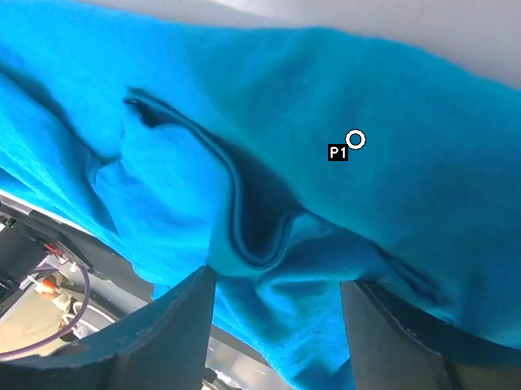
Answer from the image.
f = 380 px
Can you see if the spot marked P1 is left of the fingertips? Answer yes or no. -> no
